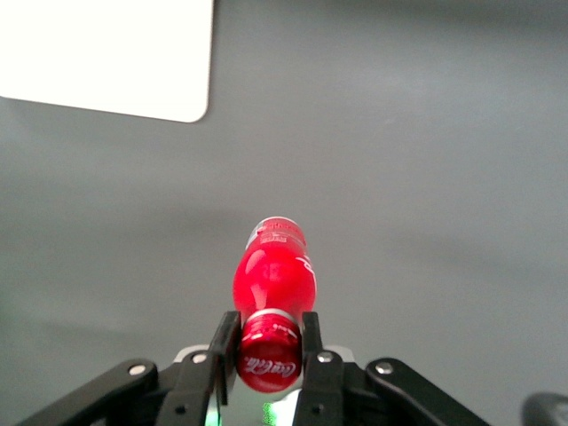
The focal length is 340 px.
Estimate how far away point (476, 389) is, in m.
0.707
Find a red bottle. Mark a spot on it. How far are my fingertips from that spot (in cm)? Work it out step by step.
Where the fingertips would meet: pixel (266, 331), depth ~ 15.5 cm
Red bottle: pixel (275, 279), depth ~ 18.3 cm
Ahead = object depth - fingertip depth = 18.3 - 15.5 = 2.8 cm
Right of the fingertips ~ 0.3 cm
Down from the fingertips ~ -1.8 cm
Total distance = sqrt(ahead**2 + right**2 + down**2) = sqrt(2.8**2 + 0.3**2 + (-1.8)**2) = 3.3 cm
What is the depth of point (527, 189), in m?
0.585
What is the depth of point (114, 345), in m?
0.703
